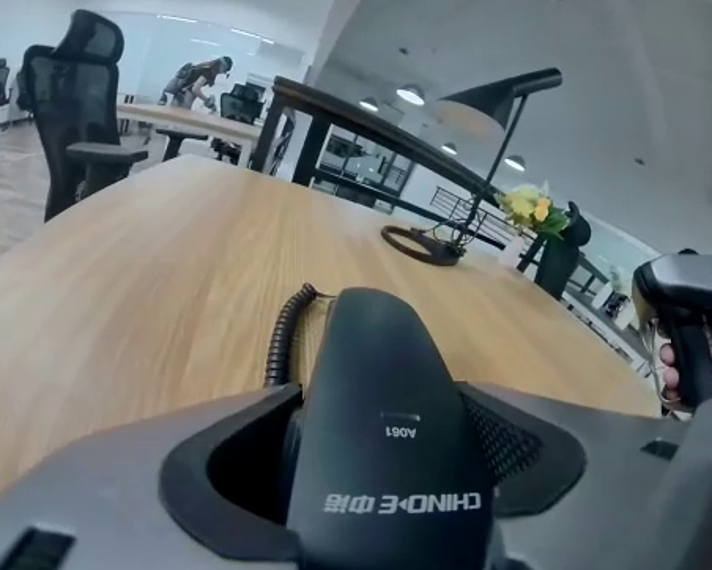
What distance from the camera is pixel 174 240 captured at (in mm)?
203

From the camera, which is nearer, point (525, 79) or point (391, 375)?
point (391, 375)

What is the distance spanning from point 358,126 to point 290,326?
73.5cm

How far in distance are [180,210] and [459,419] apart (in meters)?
0.343

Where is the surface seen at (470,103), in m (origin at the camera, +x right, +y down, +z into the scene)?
(0.199, -0.323, 0.328)

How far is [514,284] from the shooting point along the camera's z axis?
2.035 feet

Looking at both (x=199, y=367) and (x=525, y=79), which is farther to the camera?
(x=525, y=79)

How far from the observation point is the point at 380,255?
0.377 meters

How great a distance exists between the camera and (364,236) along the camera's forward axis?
425mm

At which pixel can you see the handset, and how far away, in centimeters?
[386, 452], 7.3 centimeters

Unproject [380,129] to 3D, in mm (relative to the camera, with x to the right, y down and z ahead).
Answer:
(73, -496, 670)

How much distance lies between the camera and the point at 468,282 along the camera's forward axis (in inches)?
17.49

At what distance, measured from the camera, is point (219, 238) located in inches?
9.41

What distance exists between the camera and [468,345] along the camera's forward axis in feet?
0.823

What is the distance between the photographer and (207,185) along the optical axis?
13.84 inches

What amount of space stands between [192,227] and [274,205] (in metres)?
0.176

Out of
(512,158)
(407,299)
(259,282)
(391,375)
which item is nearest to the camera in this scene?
(391,375)

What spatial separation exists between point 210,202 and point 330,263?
198mm

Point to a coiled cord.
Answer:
(285, 329)
